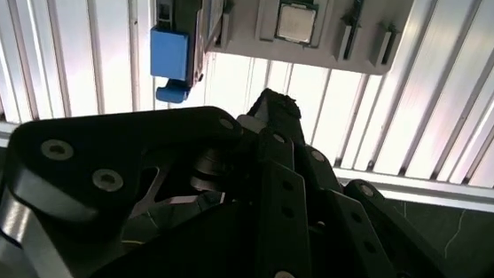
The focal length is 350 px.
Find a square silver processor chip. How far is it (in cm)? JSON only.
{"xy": [296, 19], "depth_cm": 32.0}
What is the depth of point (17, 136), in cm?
7.3
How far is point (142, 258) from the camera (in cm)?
6.7
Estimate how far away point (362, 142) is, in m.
0.406
